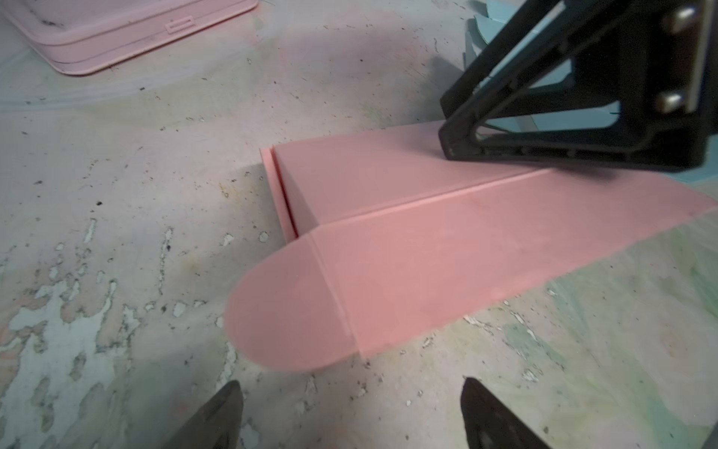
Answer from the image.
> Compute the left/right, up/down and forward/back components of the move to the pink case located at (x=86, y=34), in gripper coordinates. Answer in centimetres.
left: 19.8, up: 13.6, forward: 18.2
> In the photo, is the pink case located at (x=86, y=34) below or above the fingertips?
Above.
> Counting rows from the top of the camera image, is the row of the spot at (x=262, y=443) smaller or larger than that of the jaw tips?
Larger.
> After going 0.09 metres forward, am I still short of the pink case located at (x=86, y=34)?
Yes.
